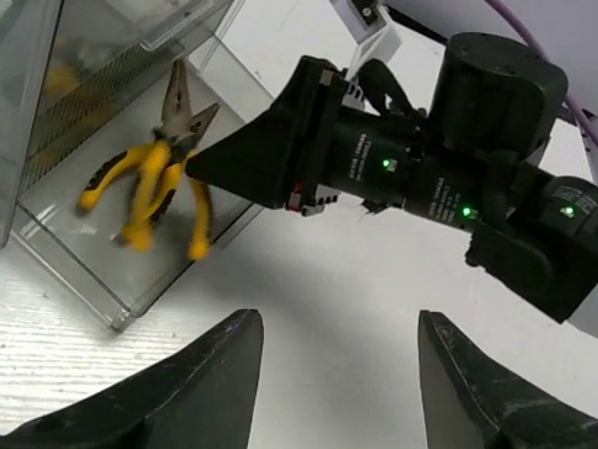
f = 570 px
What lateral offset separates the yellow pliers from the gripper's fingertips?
15.7 centimeters left
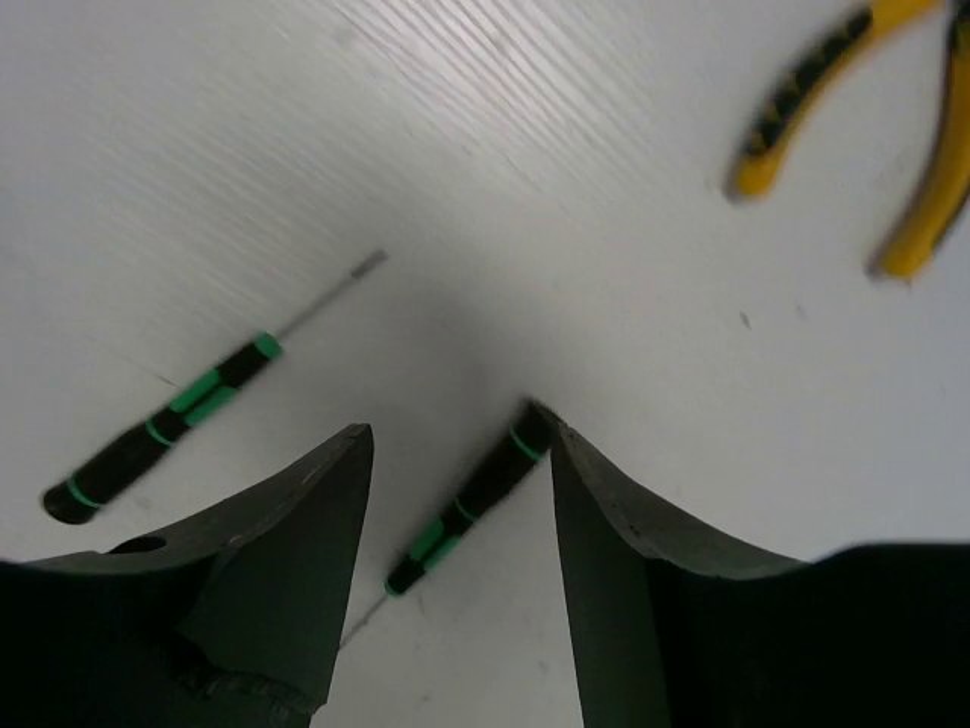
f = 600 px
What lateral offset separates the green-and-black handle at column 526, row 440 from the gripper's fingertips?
2.1 centimeters right
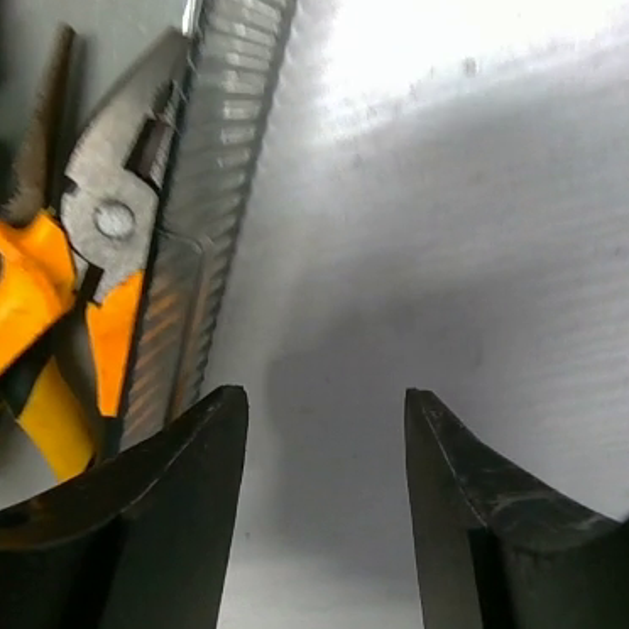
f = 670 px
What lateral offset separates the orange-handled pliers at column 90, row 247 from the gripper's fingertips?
5.0 centimeters left
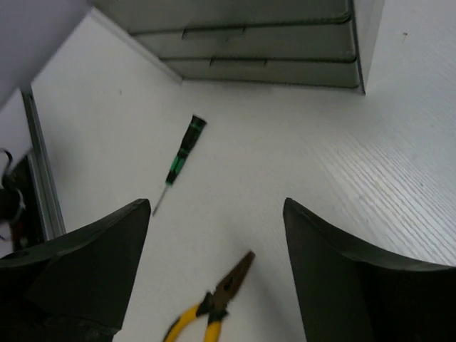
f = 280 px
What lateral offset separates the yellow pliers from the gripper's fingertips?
1.1 centimeters left
